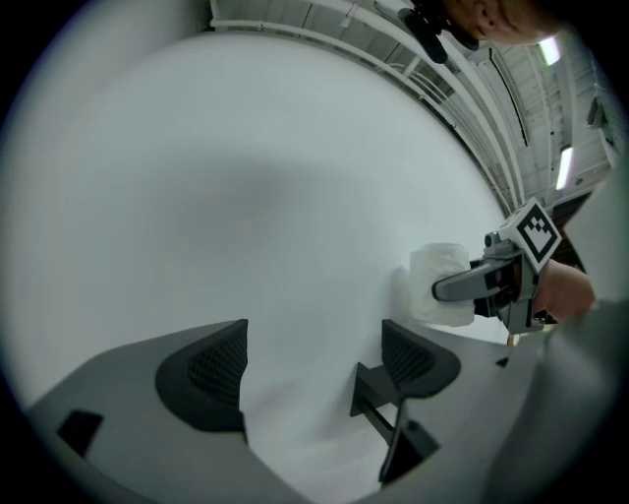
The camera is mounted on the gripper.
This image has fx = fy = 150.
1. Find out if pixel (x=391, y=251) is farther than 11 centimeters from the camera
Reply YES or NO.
YES.
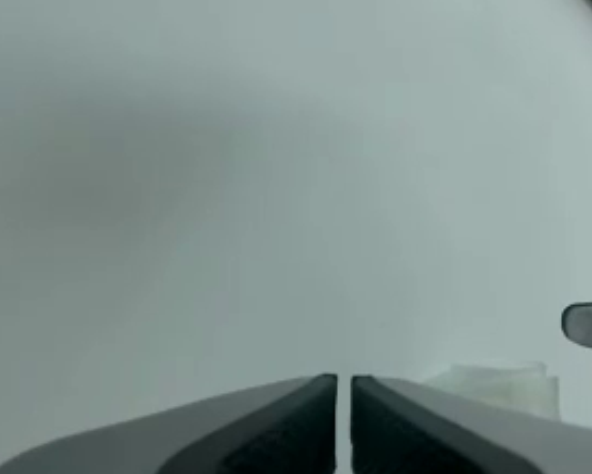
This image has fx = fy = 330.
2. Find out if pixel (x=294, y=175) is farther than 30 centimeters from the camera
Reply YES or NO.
NO.
